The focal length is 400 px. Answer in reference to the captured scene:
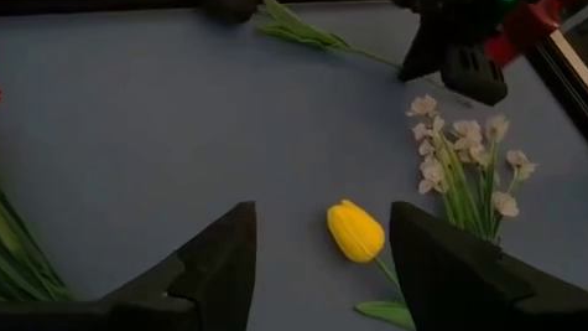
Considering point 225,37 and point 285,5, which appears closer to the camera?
point 225,37

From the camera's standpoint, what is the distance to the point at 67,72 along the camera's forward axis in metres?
0.266

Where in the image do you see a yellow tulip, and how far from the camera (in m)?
[357, 232], 0.287 m

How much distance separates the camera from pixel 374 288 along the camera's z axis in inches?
11.99

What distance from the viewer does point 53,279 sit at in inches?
8.31

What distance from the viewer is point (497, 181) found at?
1.378 feet

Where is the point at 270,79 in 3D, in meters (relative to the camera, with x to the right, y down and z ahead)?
(-0.021, -0.075, 0.347)

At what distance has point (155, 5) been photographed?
0.321 meters

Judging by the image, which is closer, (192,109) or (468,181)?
(192,109)

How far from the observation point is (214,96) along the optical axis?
31.3cm

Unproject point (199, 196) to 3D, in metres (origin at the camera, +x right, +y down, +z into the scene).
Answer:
(-0.064, 0.021, 0.272)

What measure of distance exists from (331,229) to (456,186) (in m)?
0.150

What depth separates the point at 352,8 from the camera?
1.480 ft

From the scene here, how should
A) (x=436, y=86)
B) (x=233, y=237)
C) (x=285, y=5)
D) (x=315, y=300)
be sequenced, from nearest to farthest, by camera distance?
1. (x=233, y=237)
2. (x=315, y=300)
3. (x=285, y=5)
4. (x=436, y=86)

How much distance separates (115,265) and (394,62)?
13.57 inches

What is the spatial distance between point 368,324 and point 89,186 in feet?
0.685

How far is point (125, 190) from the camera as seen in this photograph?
25.0 cm

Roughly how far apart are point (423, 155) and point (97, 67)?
0.297 metres
